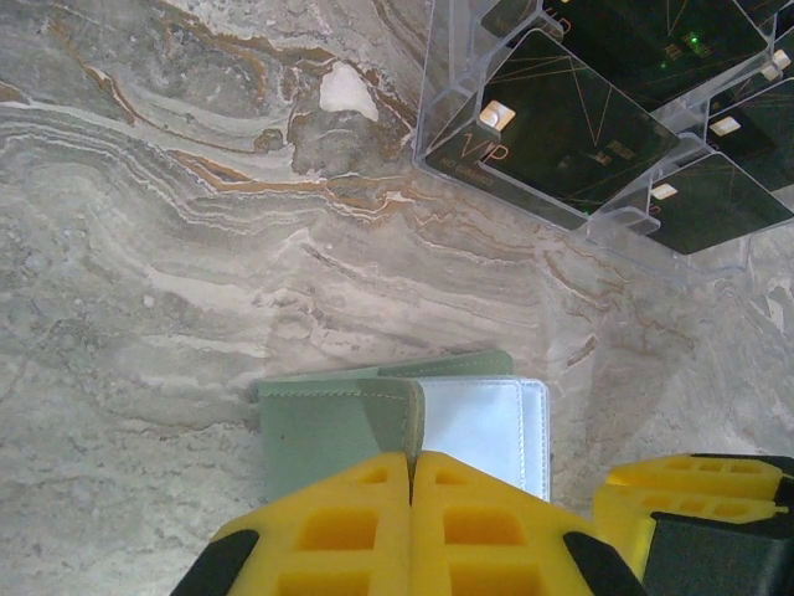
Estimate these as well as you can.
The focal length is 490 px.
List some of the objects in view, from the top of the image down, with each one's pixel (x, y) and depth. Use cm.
black VIP card: [654, 51]; 17.0 cm
black VIP card: [747, 88]; 18.9 cm
black VIP card: [757, 133]; 21.1 cm
black VIP card: [573, 138]; 17.3 cm
clear plastic card holder: [460, 139]; 15.8 cm
black VIP card: [713, 201]; 22.1 cm
light blue wallet: [498, 427]; 15.7 cm

